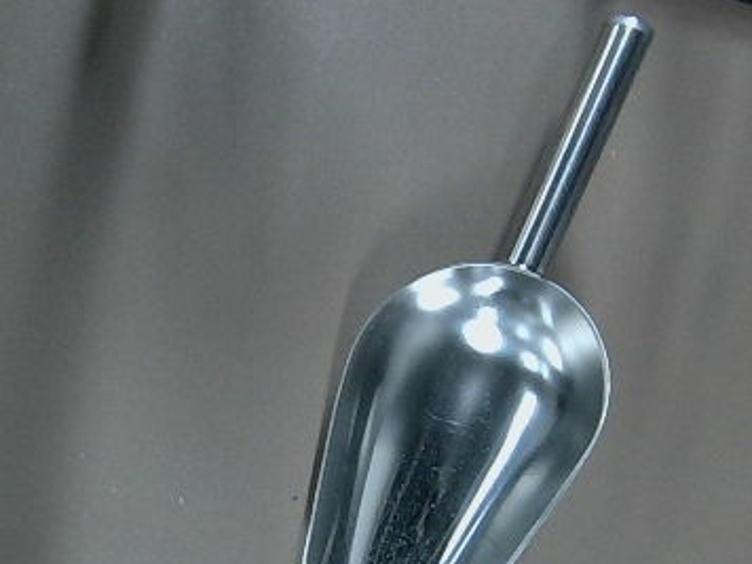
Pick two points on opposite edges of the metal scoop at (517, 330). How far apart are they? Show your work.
Actual size ~ 7.8 cm
Edge pixels: (432, 272), (606, 391)
Size in pixels = sqrt((606 - 432)**2 + (391 - 272)**2) = 211 px
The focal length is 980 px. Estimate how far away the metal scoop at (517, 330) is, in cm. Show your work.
Depth = focal length * actual size / size in pixels = 980 * 7.8 / 211 = 36.2 cm
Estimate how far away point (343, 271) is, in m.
0.392
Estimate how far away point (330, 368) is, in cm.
39.3
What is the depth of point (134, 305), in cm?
38.6
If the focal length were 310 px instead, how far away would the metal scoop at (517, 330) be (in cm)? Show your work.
Depth = focal length * actual size / size in pixels = 310 * 7.8 / 211 = 11.5 cm
